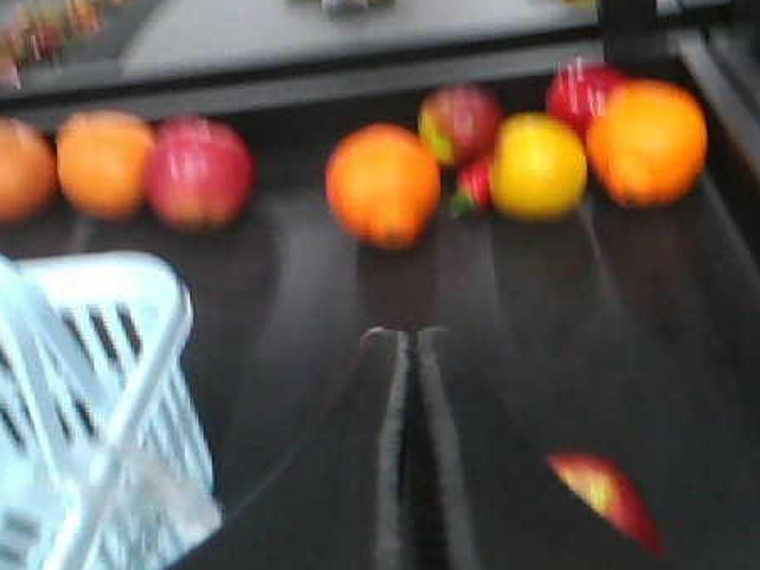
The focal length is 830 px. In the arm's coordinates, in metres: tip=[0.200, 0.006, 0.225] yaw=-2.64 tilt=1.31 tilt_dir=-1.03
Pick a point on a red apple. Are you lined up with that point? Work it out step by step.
Red apple: pixel (607, 493)
Where the gripper would land, going straight down: below the image
Error right in the image ~ 0.052 m
Error up in the image ~ 0.135 m
Image right, in the arm's axes = (cos(yaw), sin(yaw)) = (cos(-2.64), sin(-2.64)) = (-0.877, -0.481)
Image up, in the arm's axes = (-sin(yaw), cos(yaw)) = (0.481, -0.877)
Move = error right * image right + error up * image up = 0.052 * (-0.877, -0.481) + 0.135 * (0.481, -0.877) = (0.019, -0.143) m
New position = tip + move = (0.200, 0.006) + (0.019, -0.143) = (0.219, -0.137) m
Distance to move = sqrt(0.019**2 + (-0.143)**2) = 0.144 m
Lined up (within 0.02 m)? 0.144 >= 0.02, so no
